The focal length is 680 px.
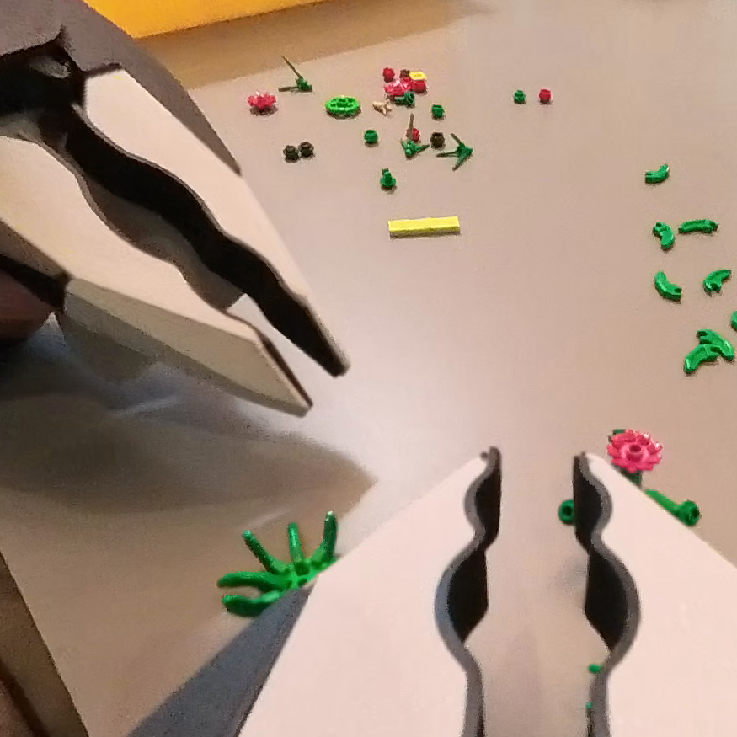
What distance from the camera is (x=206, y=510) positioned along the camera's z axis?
0.230 meters

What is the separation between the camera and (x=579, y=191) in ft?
1.149

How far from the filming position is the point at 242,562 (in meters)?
0.212

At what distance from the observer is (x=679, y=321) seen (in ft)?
0.878

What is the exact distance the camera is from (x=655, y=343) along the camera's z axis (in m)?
0.260

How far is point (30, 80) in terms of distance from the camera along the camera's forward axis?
23.3 cm

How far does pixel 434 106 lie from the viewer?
0.422 m
